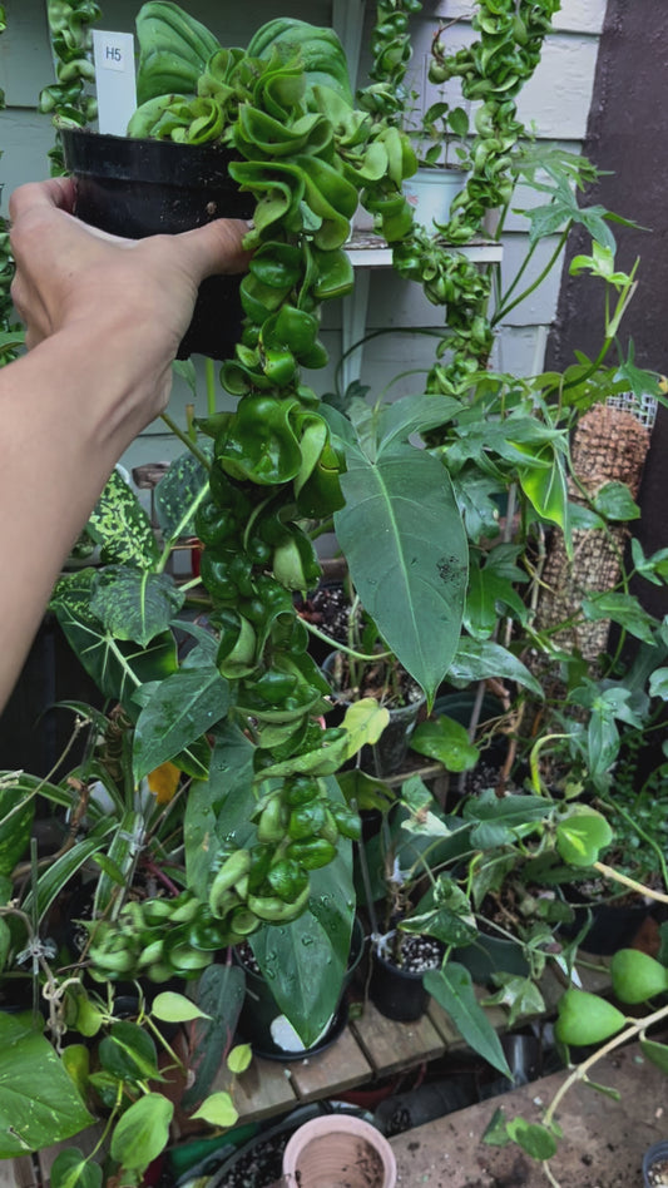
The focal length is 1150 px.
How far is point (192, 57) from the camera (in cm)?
63.8
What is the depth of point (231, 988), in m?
0.956
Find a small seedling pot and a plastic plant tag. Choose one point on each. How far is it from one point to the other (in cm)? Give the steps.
Small seedling pot: pixel (162, 208), depth ≈ 60.6 cm
Plastic plant tag: pixel (114, 80), depth ≈ 67.8 cm
Offset in the image plane ≈ 10.7 cm
Depth offset = 67.8 - 60.6 = 7.2 cm
Straight-line distance = √(offset in the image plane² + depth offset²) = √(10.7² + 7.2²) = 12.9 cm
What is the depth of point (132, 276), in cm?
55.3
